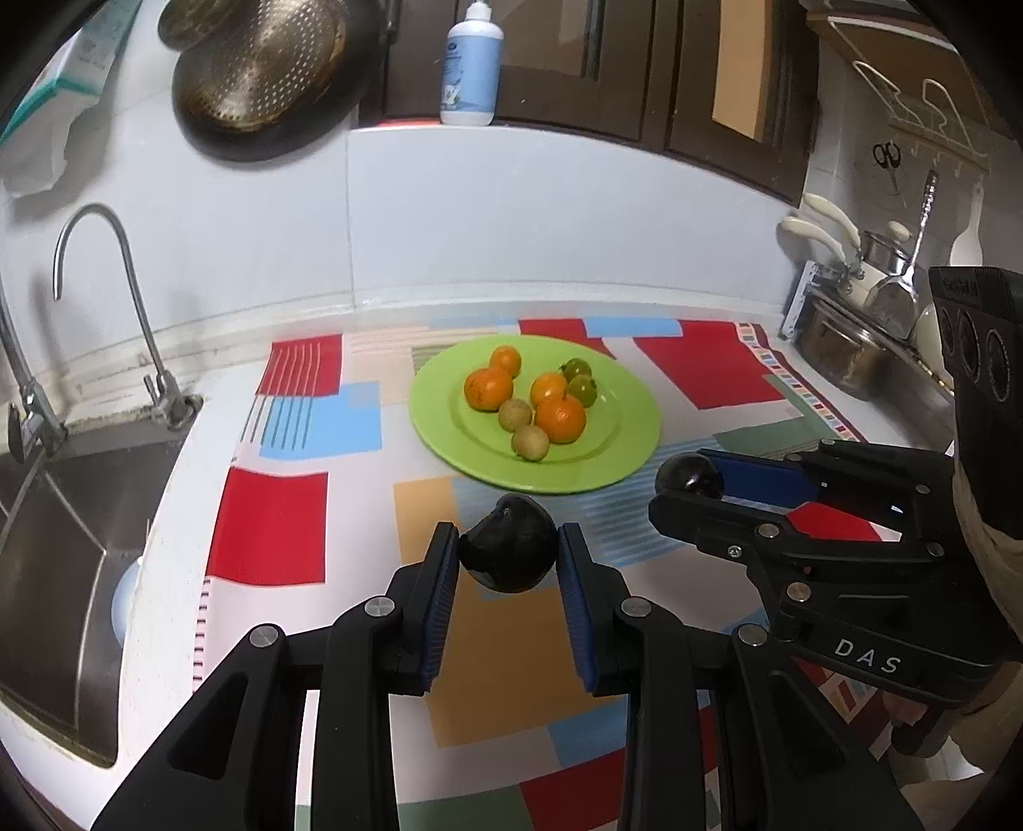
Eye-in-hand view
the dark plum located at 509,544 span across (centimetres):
3.0
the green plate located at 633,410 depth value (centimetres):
34.4
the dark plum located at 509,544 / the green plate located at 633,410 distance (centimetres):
26.5
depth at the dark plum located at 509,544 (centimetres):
11.1
